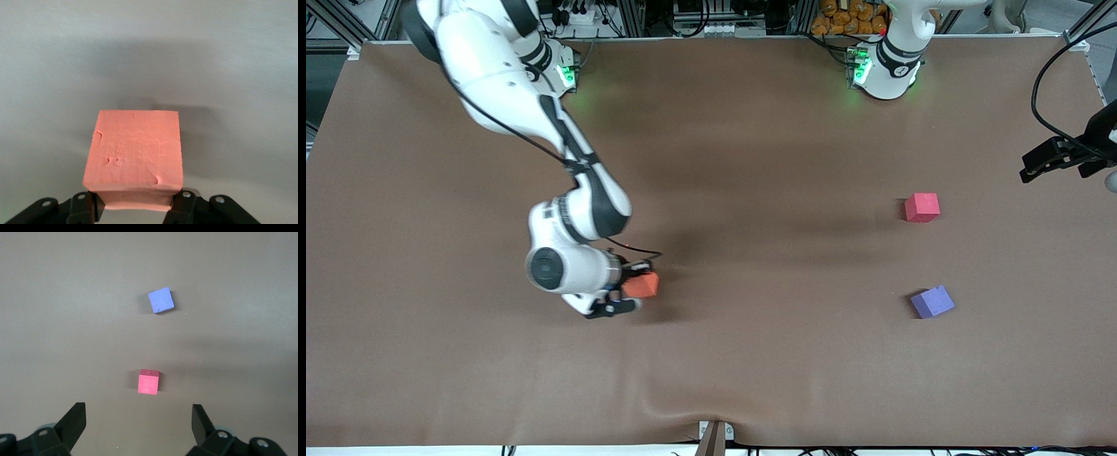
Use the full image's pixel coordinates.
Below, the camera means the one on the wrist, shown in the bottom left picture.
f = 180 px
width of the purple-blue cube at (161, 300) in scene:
0.06 metres
